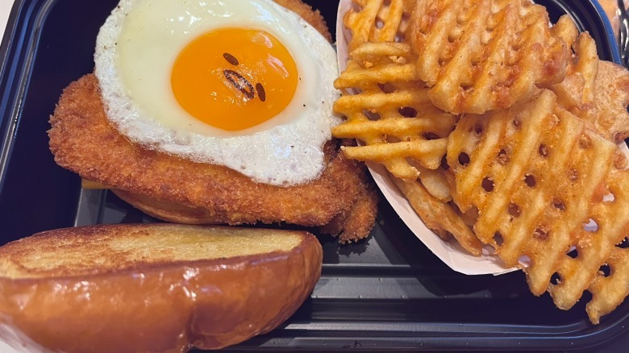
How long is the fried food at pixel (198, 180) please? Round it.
I'd put the fried food at pixel (198, 180) at 12 cm.

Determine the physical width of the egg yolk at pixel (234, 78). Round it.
Best guess: 4 cm.

